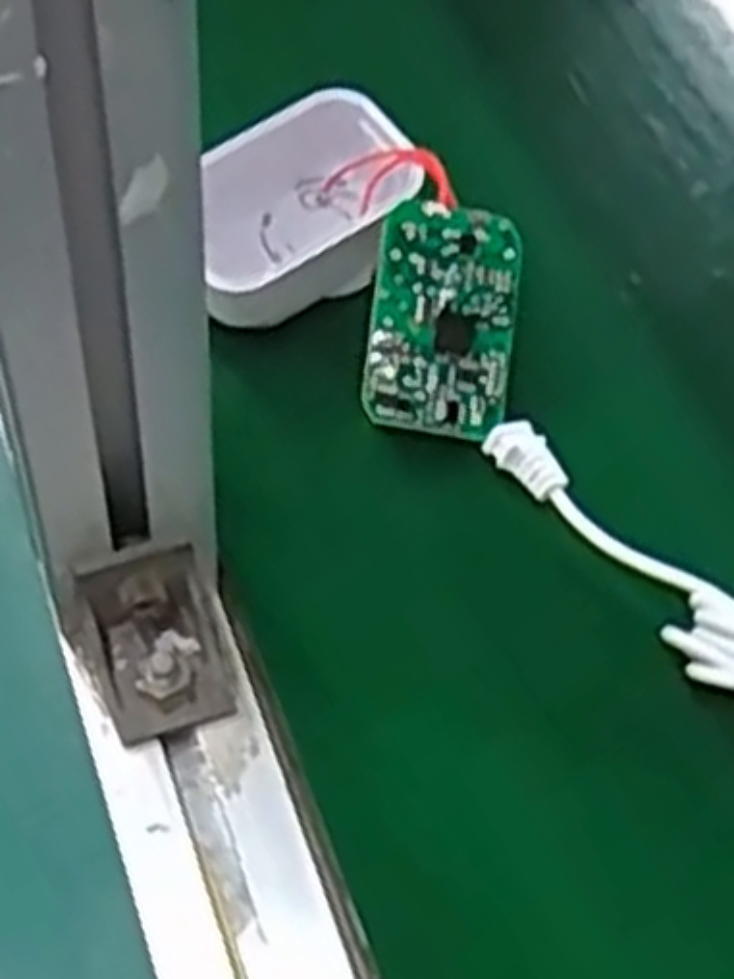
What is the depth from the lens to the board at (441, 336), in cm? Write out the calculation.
Opposite edges: (463, 206), (432, 436)
Physical size parallel to the image plane ≈ 6.1 cm
Size in pixels = √((463 - 432)² + (436 - 206)²) = 232 px
Focal length ≈ 1440 px
Depth = focal length × physical size / size in pixels = 1440 × 6.1 / 232 = 37.9 cm
